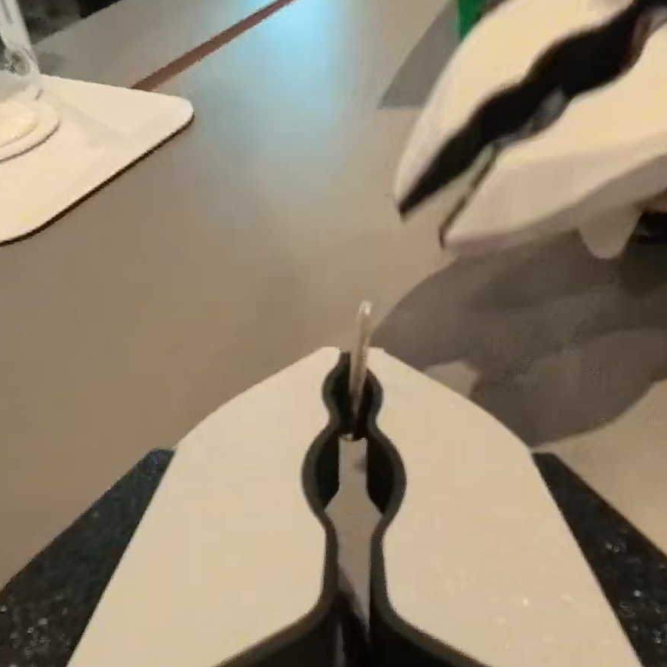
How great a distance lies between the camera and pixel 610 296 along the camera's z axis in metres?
0.243

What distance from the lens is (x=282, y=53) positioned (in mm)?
469

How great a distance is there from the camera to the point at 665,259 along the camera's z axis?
25.4 centimetres

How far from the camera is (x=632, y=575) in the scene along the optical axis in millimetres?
72

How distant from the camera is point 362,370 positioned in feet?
0.382

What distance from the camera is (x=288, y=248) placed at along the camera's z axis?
0.294 metres

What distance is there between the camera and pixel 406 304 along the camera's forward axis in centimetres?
25.5

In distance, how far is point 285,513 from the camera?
0.271 feet

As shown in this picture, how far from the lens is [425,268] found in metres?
0.271
